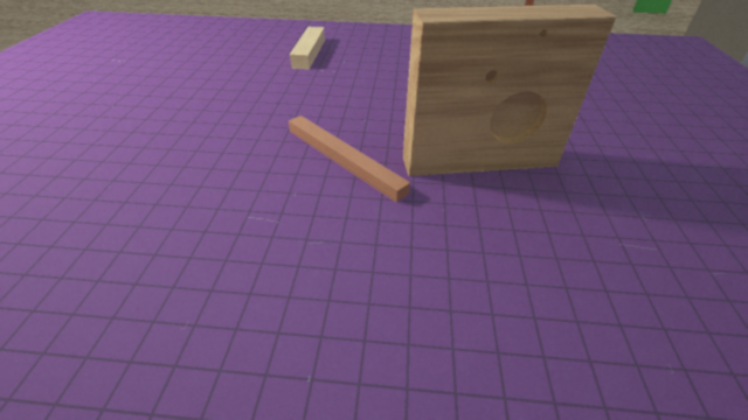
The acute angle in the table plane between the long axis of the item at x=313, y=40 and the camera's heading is 5 degrees.
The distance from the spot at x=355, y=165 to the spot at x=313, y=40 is 0.231 m.
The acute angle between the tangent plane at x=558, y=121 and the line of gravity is 0 degrees.
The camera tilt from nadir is 48 degrees.
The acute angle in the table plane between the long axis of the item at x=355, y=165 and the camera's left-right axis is 46 degrees.
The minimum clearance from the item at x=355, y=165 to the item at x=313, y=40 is 0.116 m.
